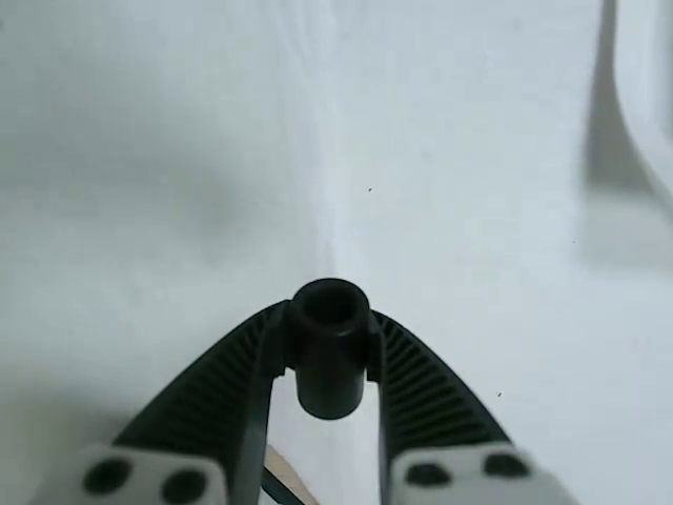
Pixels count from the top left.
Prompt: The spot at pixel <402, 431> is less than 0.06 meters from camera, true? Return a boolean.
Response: false

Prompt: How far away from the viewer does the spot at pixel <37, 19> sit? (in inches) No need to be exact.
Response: approx. 6 inches

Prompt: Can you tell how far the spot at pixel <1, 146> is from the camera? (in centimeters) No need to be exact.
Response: approx. 18 centimeters

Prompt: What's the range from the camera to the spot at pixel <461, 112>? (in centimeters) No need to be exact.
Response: approx. 18 centimeters

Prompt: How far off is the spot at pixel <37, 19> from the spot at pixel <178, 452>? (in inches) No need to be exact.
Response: approx. 6 inches

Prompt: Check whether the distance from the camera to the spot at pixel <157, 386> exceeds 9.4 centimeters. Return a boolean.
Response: true

